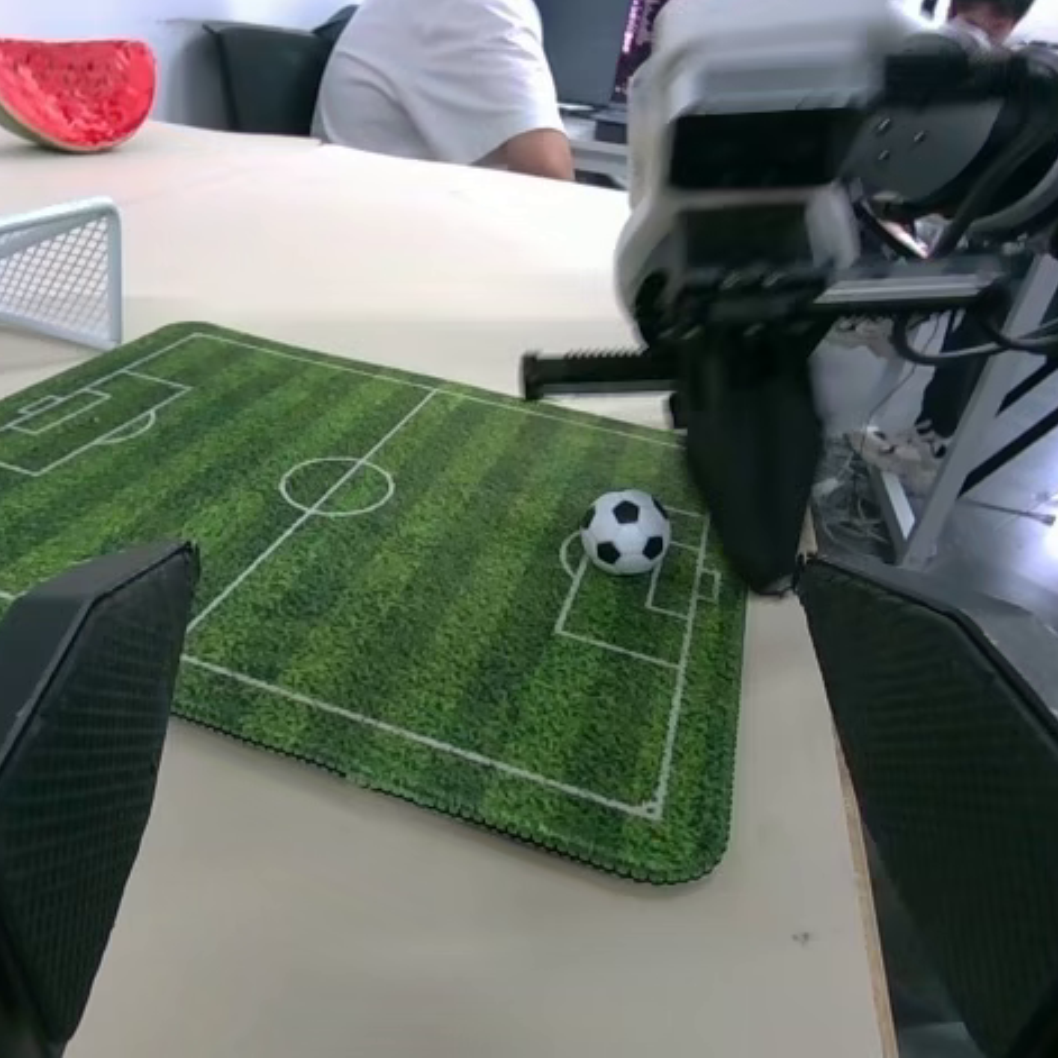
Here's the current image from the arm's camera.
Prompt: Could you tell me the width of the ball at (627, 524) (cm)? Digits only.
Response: 2.4

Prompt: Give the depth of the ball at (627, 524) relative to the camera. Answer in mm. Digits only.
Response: 238

